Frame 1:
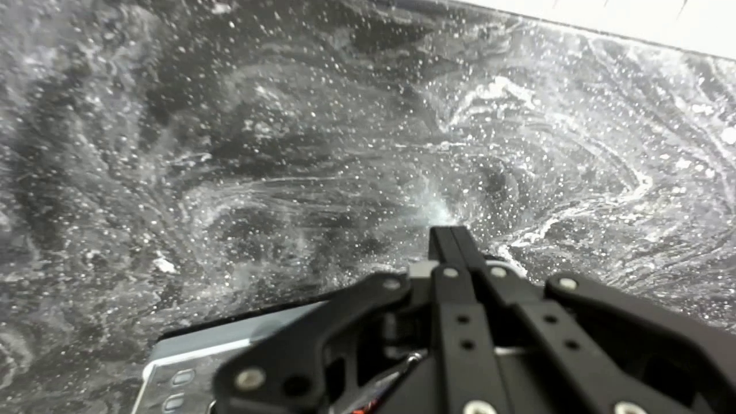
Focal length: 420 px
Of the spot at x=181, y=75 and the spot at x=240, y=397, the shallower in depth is the spot at x=240, y=397.
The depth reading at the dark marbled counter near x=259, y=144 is 22 cm.
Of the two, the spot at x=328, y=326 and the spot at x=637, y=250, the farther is the spot at x=637, y=250.
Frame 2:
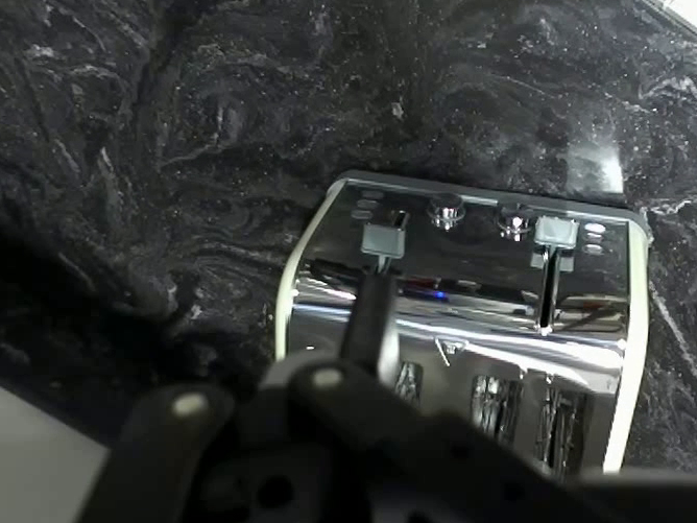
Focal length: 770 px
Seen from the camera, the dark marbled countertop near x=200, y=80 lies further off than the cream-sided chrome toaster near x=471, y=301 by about 11 cm.
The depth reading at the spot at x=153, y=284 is 80 cm.
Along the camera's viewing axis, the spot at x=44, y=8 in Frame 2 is 68 cm out.
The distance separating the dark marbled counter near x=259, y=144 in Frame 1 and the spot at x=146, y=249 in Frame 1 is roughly 11 cm.
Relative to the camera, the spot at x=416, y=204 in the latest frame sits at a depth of 61 cm.
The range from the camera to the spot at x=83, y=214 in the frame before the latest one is 24 cm.
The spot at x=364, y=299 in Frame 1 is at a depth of 11 cm.
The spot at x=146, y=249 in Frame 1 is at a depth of 26 cm.
